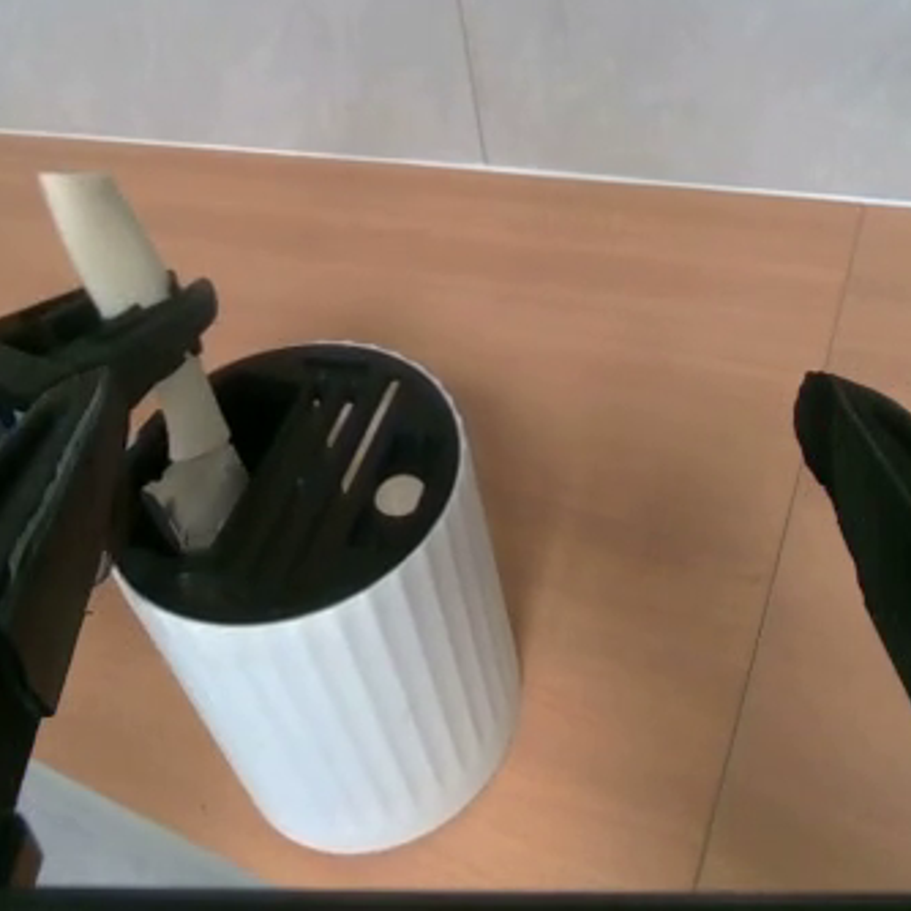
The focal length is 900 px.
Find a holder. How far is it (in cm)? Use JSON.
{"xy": [325, 642], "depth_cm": 32.6}
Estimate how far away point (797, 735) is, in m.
0.442
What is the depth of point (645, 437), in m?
0.589
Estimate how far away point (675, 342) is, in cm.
63.7
